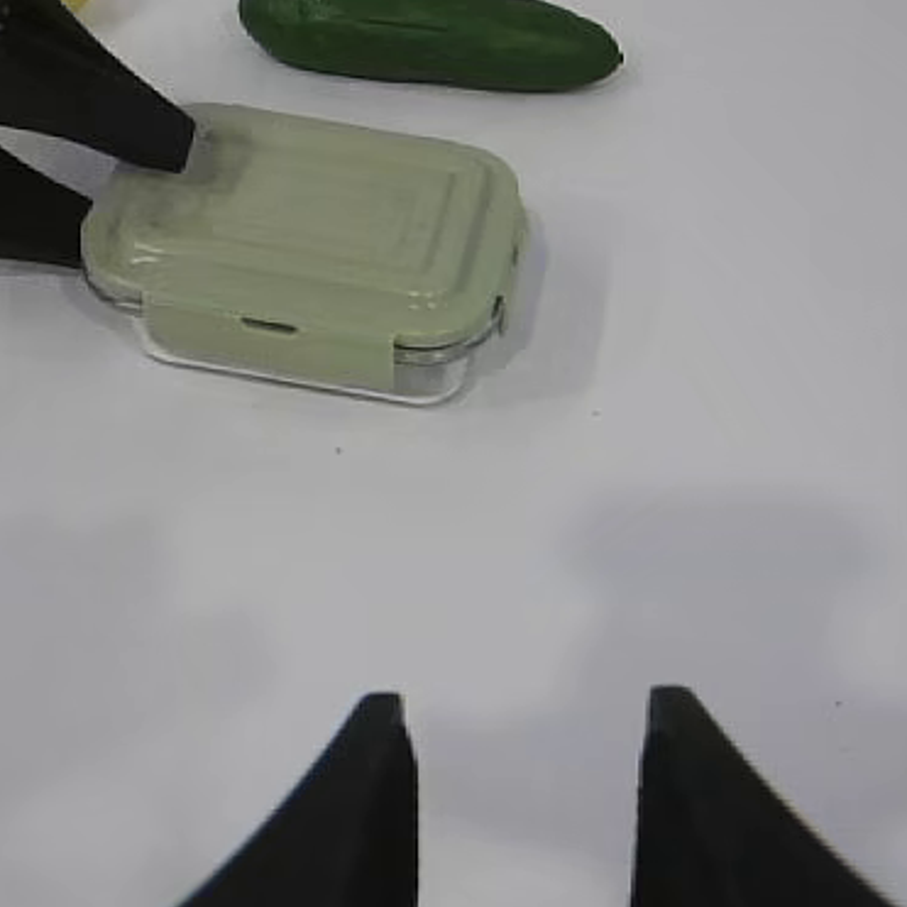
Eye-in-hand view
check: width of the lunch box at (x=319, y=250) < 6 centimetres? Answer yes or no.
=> no
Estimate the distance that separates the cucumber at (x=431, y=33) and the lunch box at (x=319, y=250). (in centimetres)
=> 17.5 centimetres
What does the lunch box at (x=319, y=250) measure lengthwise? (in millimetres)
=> 150 millimetres
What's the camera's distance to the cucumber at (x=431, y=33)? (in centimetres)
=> 53.8 centimetres
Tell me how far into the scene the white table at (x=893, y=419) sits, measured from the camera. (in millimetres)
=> 460 millimetres
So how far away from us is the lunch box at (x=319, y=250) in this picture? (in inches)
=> 16.4 inches
